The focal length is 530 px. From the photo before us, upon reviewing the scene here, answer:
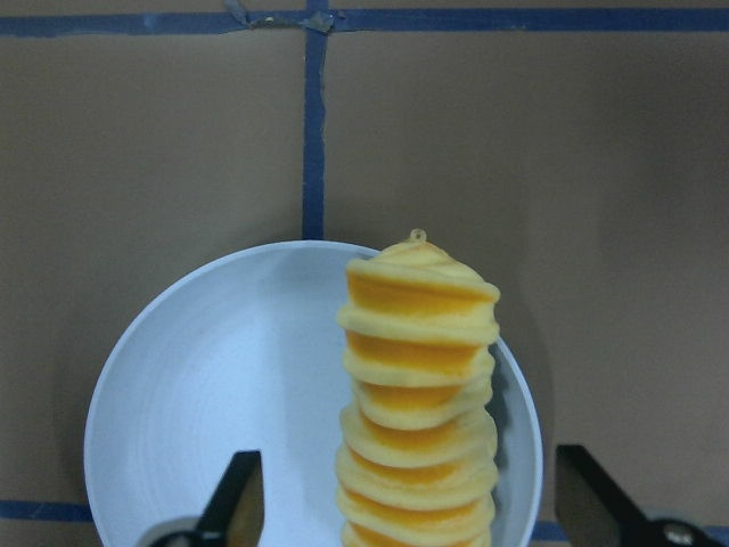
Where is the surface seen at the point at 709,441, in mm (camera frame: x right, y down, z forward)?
(161, 79, 249)

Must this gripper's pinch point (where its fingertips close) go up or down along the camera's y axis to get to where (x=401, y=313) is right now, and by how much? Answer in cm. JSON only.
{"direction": "up", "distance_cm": 4.3}

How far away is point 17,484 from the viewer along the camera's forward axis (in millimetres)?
269

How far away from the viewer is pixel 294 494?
25.9 cm

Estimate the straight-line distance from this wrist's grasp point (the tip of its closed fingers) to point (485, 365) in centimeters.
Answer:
5.9

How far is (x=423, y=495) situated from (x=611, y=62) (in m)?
0.20

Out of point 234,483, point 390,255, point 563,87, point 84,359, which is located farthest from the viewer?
point 84,359

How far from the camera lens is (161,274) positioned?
0.839 ft

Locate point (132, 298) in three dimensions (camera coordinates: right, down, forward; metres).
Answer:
(-0.114, 0.012, 0.257)

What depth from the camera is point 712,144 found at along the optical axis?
237 mm

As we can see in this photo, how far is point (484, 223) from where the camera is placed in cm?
24.5

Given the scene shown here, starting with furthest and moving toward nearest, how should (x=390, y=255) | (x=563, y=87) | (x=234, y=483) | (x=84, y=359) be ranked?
(x=84, y=359)
(x=563, y=87)
(x=390, y=255)
(x=234, y=483)

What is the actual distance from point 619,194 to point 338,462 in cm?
17.2

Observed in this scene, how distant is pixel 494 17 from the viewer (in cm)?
23.7

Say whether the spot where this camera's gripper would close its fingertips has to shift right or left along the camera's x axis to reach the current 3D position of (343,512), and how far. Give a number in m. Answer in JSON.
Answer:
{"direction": "left", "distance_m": 0.022}

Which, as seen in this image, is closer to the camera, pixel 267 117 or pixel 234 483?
pixel 234 483

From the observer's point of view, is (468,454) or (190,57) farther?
(190,57)

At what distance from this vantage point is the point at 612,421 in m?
0.25

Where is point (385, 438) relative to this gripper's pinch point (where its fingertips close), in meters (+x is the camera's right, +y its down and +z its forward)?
(-0.005, 0.006, 0.045)

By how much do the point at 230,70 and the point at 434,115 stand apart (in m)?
0.10

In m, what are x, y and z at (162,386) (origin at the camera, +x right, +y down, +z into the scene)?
(-0.097, 0.054, 0.250)

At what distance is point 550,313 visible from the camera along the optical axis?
0.25 m

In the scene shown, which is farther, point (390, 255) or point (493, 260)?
point (493, 260)

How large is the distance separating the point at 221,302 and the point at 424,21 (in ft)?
0.52

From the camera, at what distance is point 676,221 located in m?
0.24

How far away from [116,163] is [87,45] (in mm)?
56

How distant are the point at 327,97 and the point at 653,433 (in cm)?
21.9
